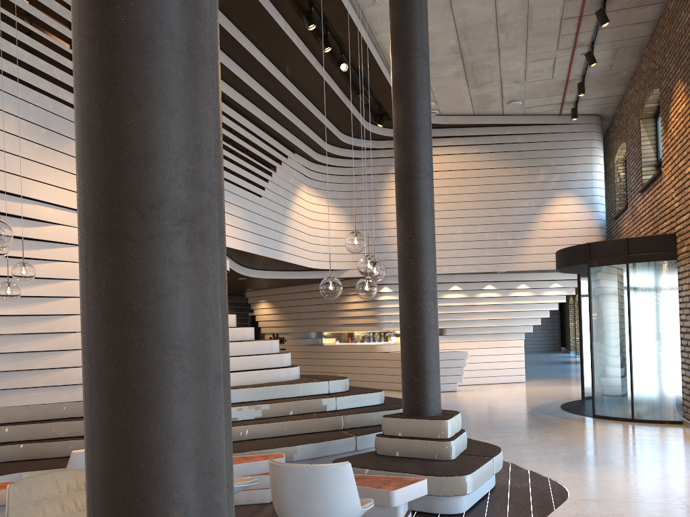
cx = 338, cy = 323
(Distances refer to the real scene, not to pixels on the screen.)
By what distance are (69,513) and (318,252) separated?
10.1 m

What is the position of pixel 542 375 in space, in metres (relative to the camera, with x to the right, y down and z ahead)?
(5.71, 1.49, 16.63)

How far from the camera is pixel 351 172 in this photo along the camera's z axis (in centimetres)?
1362

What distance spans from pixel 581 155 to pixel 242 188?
7.92 metres

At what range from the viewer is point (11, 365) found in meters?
5.82

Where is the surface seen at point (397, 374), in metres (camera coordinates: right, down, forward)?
(1.42, 1.23, 14.08)

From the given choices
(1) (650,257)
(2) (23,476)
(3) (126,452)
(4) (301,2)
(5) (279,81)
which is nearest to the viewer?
(3) (126,452)

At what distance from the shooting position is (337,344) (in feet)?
52.0

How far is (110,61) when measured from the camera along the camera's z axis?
55.4 inches

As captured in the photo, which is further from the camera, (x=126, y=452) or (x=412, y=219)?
(x=412, y=219)

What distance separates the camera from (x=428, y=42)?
18.9 ft

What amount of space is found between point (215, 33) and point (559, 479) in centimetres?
549

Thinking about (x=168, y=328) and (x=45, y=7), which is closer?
(x=168, y=328)

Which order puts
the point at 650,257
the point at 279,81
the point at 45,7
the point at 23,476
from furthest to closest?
the point at 279,81, the point at 650,257, the point at 45,7, the point at 23,476

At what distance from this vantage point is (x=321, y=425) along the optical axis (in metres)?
6.83

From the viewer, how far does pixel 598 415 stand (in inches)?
367

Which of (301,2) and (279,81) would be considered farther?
(279,81)

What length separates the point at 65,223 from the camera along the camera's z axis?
19.6ft

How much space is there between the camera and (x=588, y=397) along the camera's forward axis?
11563mm

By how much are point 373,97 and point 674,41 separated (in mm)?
5266

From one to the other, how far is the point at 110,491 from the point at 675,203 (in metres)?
9.24

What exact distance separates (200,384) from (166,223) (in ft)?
1.31

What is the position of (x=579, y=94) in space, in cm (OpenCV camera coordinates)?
(455, -431, 1122)
